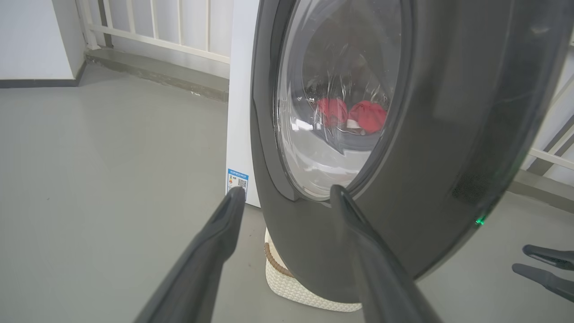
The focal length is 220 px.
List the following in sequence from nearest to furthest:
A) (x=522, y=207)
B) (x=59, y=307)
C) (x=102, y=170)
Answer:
(x=59, y=307) → (x=102, y=170) → (x=522, y=207)

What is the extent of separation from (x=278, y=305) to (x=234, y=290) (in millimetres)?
113

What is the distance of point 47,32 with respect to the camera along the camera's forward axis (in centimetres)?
105.0

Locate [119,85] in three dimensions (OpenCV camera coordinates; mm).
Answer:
(-1085, -588, 1388)

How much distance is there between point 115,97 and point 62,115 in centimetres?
31.7

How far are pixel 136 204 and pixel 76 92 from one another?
1069 mm

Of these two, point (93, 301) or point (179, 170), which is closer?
point (93, 301)

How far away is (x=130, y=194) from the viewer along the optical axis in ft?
2.30

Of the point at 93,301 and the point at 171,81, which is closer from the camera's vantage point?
the point at 93,301

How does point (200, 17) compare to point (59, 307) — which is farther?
point (200, 17)

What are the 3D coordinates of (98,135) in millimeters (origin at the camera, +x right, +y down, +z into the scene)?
(-811, -174, 922)

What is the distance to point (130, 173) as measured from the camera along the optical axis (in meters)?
0.78

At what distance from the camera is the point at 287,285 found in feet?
1.56

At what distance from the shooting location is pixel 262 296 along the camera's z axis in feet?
1.76

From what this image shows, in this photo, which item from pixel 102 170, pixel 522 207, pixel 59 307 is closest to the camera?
pixel 59 307

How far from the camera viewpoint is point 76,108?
1.06 metres

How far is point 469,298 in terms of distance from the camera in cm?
63.3

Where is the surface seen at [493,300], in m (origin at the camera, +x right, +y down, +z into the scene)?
(0.642, 0.387, 0.643)

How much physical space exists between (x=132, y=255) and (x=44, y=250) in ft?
0.68

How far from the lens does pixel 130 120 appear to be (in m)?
1.06

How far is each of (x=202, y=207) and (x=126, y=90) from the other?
45.51 inches

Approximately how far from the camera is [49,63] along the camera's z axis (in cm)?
112.4

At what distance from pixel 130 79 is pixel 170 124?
0.79 m
